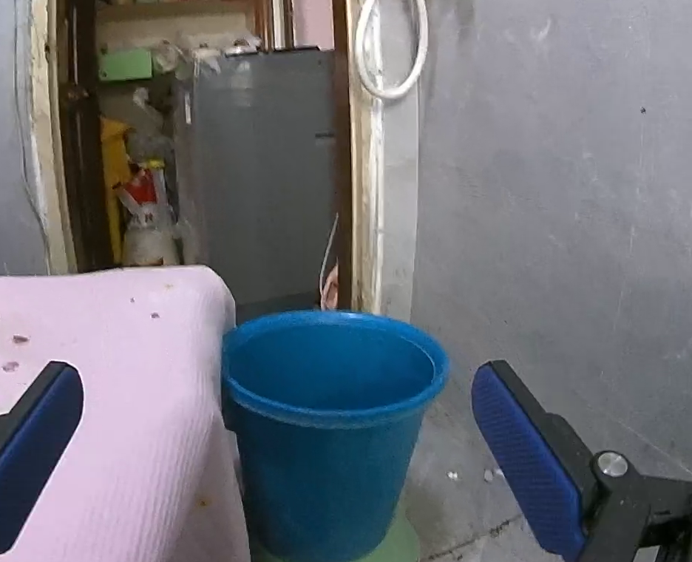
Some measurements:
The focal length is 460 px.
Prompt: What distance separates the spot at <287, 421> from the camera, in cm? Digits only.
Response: 40.0

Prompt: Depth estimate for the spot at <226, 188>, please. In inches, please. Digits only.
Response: 50.0

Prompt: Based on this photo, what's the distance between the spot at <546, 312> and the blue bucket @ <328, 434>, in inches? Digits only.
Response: 19.4

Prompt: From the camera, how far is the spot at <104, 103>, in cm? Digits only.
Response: 161.4

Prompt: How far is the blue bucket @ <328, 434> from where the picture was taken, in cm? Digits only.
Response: 40.9

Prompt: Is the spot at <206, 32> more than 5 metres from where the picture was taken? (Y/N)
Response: N

